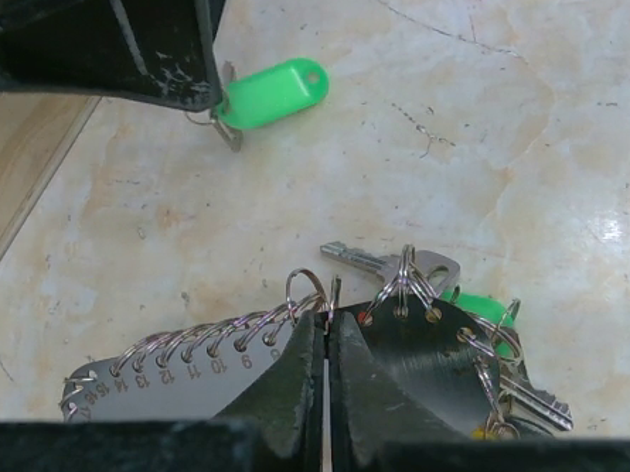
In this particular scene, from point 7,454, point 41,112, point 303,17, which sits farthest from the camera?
point 41,112

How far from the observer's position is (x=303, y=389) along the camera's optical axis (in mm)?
93

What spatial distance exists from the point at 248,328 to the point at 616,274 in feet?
0.368

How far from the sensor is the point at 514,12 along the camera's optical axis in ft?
0.683

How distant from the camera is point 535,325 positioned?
17.1 cm

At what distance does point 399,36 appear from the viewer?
22.7 cm

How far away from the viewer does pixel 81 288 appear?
0.846 ft

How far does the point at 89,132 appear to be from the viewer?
29.0cm

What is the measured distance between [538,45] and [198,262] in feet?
0.512

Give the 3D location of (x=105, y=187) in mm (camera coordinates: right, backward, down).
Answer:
(-102, -272, -24)

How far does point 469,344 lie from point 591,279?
0.059 metres

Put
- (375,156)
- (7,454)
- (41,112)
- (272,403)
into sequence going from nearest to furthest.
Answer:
(7,454), (272,403), (375,156), (41,112)

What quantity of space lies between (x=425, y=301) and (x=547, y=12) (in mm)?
131

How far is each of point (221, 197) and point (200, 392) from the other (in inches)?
3.88

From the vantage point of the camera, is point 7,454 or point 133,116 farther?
point 133,116

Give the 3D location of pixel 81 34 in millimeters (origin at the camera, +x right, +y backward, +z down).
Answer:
(-64, -155, -56)

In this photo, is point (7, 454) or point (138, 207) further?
point (138, 207)

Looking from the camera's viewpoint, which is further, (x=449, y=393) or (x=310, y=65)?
(x=310, y=65)

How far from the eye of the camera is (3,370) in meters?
0.263

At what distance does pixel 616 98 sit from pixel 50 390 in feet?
0.840

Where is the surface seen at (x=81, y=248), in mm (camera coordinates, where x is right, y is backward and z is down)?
(-112, -266, 6)

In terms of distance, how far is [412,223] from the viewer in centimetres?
19.9

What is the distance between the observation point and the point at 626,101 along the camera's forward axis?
18.1 centimetres
